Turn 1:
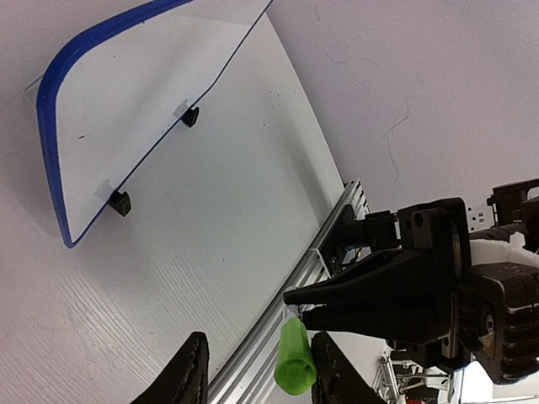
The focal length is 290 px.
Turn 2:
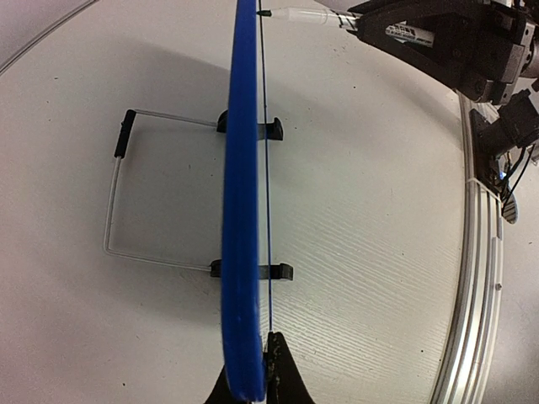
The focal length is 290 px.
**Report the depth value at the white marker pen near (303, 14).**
Looks like 5 in.

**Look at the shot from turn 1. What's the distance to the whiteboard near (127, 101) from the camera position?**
Roughly 5 in from the viewpoint.

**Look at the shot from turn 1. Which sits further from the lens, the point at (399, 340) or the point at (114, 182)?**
The point at (114, 182) is deeper.

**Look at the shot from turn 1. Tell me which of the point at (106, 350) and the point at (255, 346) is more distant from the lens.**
The point at (106, 350) is further.

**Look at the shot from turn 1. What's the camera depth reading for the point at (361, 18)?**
It's 22 in away.

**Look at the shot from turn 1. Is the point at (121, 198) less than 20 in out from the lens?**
Yes

